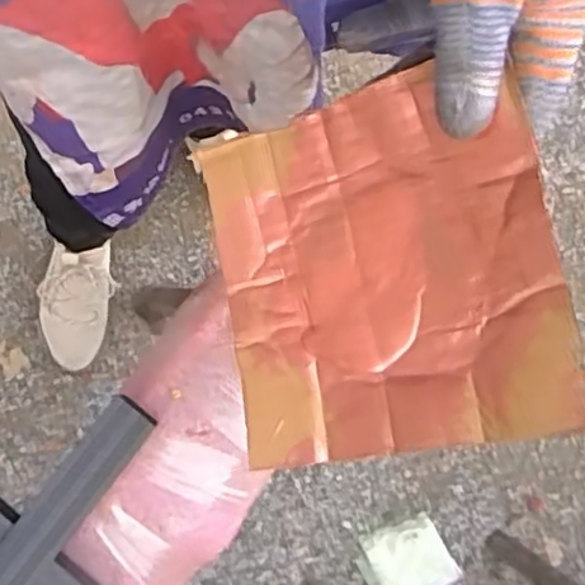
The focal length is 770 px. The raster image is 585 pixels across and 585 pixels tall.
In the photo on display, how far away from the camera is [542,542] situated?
1.16 meters

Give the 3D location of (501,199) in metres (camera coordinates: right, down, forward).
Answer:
(0.082, -0.038, 0.317)

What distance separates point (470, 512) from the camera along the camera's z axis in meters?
1.15

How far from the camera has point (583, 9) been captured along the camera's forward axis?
295mm

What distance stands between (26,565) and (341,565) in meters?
0.74

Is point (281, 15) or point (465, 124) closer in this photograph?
point (465, 124)

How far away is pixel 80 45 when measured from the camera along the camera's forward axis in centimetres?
43.3

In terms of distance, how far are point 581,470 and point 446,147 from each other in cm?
96.8

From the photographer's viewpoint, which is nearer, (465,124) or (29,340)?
(465,124)

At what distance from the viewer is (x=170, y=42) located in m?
0.51

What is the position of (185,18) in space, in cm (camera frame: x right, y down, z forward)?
(-7.0, -18.1, 48.9)

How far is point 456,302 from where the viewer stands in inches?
12.92

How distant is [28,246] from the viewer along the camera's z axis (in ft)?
3.65

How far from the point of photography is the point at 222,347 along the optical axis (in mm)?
513

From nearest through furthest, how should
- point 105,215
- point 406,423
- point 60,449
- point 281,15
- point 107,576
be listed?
point 406,423 → point 281,15 → point 107,576 → point 105,215 → point 60,449

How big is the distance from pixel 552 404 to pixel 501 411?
0.02 m

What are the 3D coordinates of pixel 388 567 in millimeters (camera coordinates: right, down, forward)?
(125, 369, 1123)

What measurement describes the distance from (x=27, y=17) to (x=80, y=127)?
12.5cm

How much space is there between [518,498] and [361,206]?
91.9 cm

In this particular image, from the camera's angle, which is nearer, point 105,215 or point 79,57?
point 79,57

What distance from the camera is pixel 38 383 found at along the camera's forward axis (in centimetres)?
109.6

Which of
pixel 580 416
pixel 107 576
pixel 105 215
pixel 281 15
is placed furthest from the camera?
pixel 105 215

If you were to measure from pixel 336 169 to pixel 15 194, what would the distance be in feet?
2.90
